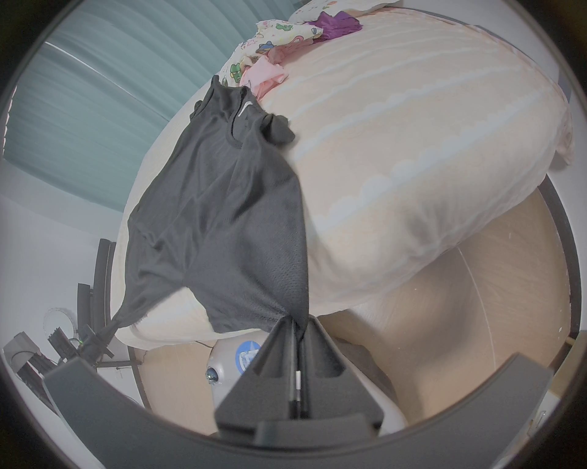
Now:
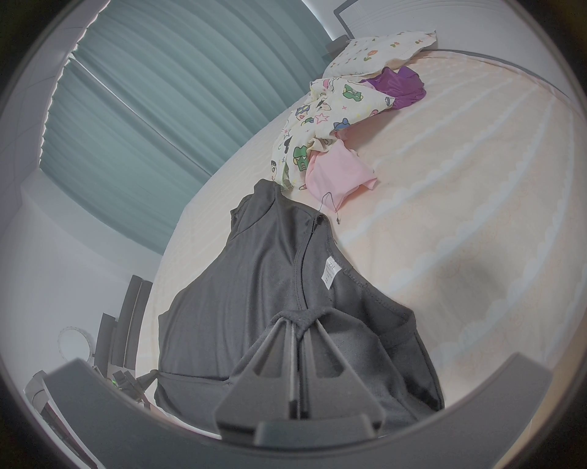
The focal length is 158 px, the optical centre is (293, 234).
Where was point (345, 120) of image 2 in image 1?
[269, 42]
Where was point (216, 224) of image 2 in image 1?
[172, 147]
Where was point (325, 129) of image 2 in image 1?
[252, 49]
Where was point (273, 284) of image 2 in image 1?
[204, 153]
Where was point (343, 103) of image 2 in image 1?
[273, 32]
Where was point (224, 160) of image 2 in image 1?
[184, 103]
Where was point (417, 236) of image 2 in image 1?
[300, 97]
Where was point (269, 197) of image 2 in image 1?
[212, 106]
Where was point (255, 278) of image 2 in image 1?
[194, 156]
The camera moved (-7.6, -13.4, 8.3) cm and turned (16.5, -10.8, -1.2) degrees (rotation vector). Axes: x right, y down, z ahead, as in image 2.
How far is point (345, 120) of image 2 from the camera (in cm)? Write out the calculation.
Same point in image 1: (269, 42)
Lens distortion: too large to triangulate
Estimated depth ≈ 20.5 cm
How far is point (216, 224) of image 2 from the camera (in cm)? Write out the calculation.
Same point in image 1: (172, 147)
Lens distortion: too large to triangulate
Estimated depth ≈ 47.7 cm
